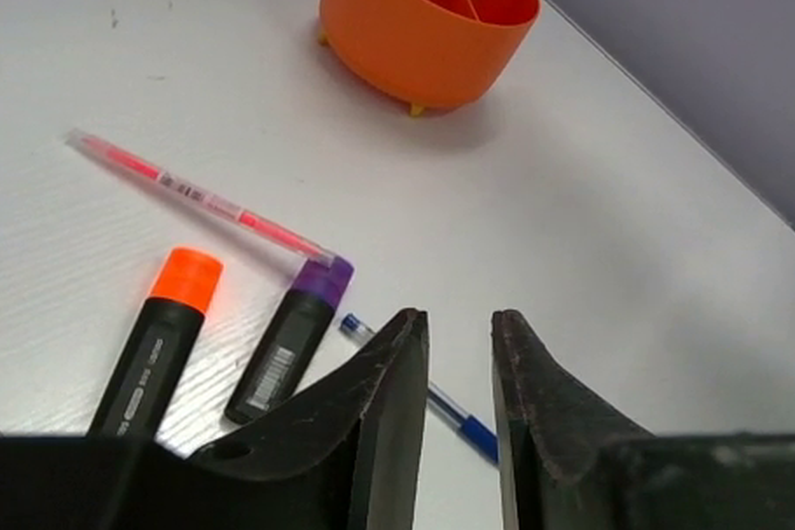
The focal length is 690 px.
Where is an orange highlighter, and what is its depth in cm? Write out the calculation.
Location: (170, 322)
Opposite edges: (130, 336), (186, 360)
Apparent span = √((186 − 130)² + (360 − 336)²) = 61 px
Actual span ≈ 2.6 cm
Depth = focal length × actual span ÷ apparent span = 690 × 2.6 ÷ 61 = 29.4 cm
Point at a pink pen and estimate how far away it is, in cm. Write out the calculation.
Location: (88, 144)
Opposite edges: (68, 134), (331, 261)
Apparent span = √((331 − 68)² + (261 − 134)²) = 292 px
Actual span ≈ 15.4 cm
Depth = focal length × actual span ÷ apparent span = 690 × 15.4 ÷ 292 = 36.4 cm
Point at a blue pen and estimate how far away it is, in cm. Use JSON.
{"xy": [469, 427], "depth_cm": 35.7}
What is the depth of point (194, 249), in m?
0.352
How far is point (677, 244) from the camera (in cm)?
57.0
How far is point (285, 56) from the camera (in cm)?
48.2
